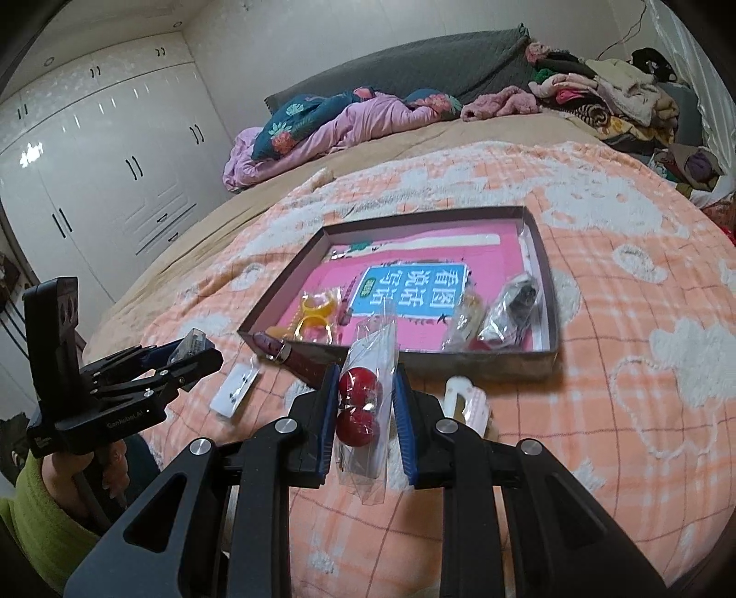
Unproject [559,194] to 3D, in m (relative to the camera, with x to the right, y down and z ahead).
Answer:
(0.321, -0.179, 0.363)

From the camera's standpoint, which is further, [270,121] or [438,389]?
[270,121]

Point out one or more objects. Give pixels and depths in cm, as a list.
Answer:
- red strap [294,356]: 21.2 cm
- small white card [234,391]: 26.8 cm

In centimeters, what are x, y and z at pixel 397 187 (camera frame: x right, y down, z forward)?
(7.1, -25.3, 58.5)

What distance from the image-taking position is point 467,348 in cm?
20.1

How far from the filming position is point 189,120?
192.9 cm

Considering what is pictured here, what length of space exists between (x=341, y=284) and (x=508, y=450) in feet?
1.00

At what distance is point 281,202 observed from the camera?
836 mm

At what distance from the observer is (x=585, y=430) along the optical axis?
0.14m

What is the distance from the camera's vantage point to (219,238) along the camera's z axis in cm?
83.6

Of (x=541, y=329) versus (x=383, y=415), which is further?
(x=541, y=329)

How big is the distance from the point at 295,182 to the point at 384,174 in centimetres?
56.6

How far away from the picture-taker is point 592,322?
7.37 inches

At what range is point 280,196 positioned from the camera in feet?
3.21

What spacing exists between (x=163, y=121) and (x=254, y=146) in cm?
141.9

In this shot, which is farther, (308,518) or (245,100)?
(245,100)

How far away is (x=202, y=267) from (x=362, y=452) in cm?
74.4

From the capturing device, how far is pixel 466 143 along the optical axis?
0.78 meters
